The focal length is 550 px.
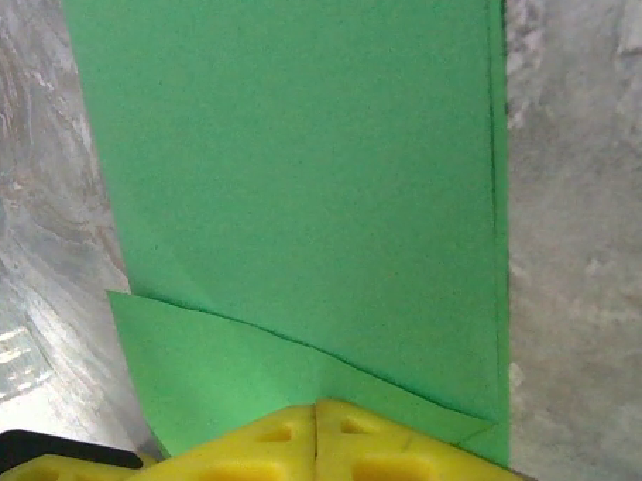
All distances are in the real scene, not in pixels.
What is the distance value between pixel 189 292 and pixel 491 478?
7.6 centimetres

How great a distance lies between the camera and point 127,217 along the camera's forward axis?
13.5 cm

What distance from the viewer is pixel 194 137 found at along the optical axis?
0.334 feet

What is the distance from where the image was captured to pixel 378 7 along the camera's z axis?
0.208 ft

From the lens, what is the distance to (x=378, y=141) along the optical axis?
7.0cm

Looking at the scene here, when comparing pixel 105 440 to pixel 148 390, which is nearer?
pixel 148 390

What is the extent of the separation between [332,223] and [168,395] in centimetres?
8.9

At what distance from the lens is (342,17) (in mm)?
68

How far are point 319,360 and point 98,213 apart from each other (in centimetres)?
8.9

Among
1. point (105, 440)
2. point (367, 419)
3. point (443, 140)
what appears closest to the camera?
point (443, 140)

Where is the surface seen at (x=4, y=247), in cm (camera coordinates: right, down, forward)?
(-14.7, 0.3, 25.2)

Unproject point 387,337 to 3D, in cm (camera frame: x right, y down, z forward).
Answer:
(0.9, 1.4, 7.9)

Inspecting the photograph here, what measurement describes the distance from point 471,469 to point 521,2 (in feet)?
0.177

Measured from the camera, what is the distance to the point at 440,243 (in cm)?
6.7

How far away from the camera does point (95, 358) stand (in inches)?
7.55

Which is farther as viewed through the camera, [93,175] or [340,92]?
[93,175]

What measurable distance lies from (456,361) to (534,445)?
13 mm

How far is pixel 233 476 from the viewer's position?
0.239 ft

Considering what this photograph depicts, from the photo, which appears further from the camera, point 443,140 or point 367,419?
point 367,419

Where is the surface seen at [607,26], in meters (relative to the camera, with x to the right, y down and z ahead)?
(0.025, -0.019, 0.047)

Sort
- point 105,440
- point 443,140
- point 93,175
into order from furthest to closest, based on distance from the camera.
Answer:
1. point 105,440
2. point 93,175
3. point 443,140

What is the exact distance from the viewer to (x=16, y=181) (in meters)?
0.206

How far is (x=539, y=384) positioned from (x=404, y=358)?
0.77 inches
